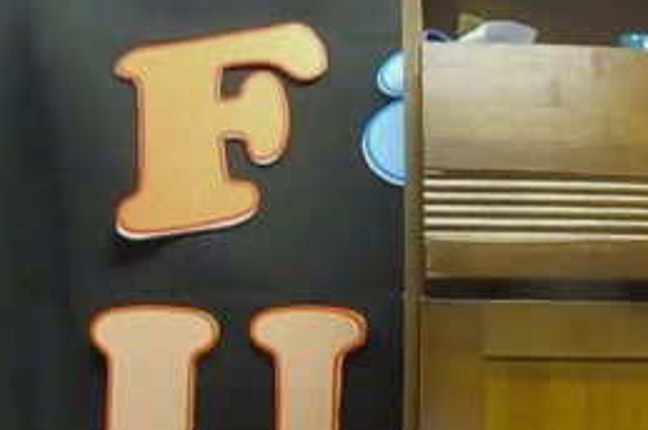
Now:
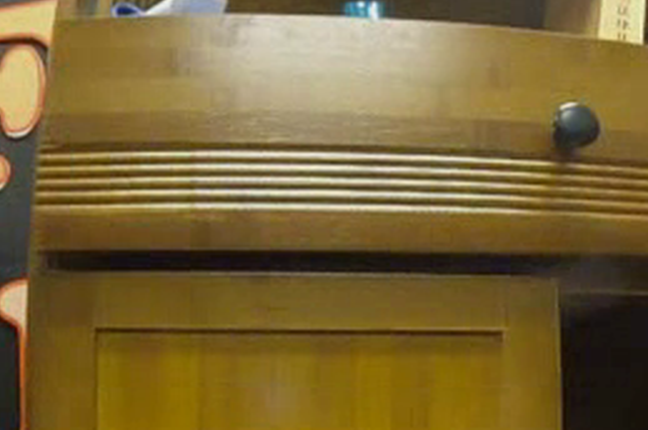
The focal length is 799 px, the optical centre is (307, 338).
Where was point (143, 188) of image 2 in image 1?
[536, 218]
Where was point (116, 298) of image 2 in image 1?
[504, 326]
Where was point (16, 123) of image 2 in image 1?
[263, 150]
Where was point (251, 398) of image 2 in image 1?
[637, 425]
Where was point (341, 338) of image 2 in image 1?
out of view
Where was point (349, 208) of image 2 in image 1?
out of view
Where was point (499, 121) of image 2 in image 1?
out of view
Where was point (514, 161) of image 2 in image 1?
out of view
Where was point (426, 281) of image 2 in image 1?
out of view
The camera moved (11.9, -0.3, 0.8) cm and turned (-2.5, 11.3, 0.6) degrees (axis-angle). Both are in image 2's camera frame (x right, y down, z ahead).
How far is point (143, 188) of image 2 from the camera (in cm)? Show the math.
Same point in image 1: (536, 218)
Lens distortion: too large to triangulate
Depth by eye ≈ 39.3 cm
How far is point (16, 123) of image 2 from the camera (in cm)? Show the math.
Same point in image 1: (263, 150)
Lens distortion: too large to triangulate
Depth by eye ≈ 91.6 cm
